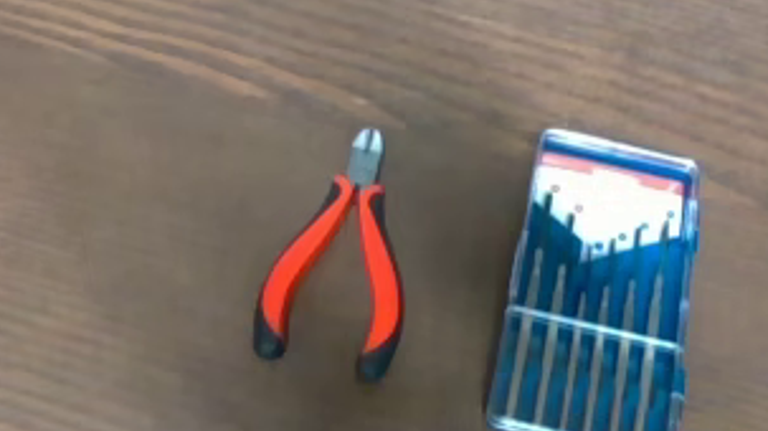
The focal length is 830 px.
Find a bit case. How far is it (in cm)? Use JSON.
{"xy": [589, 386], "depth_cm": 31.6}
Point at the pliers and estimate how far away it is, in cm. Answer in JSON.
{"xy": [358, 188], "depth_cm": 34.4}
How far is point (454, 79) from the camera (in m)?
0.379
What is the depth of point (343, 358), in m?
0.322
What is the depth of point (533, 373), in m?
0.317
